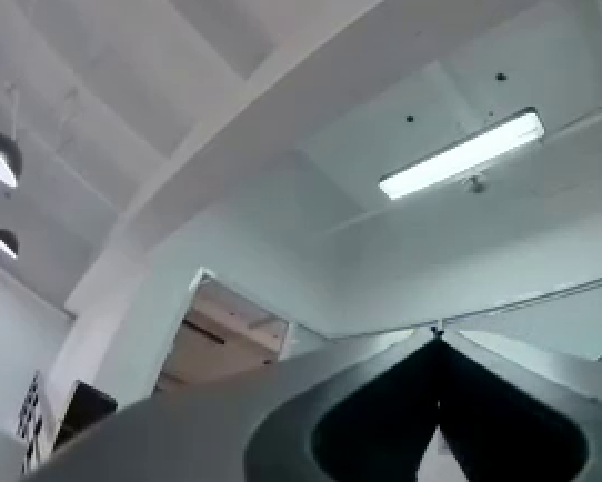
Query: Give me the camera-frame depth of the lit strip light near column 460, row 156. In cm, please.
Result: 187.7 centimetres.
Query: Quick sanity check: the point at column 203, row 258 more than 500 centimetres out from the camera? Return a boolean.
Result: False
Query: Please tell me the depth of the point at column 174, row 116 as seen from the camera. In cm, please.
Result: 333.3 centimetres.
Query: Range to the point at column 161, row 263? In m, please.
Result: 2.766 metres.
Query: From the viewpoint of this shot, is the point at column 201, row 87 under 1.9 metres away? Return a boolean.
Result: False
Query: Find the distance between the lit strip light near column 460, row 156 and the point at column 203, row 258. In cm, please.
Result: 220.5 centimetres.
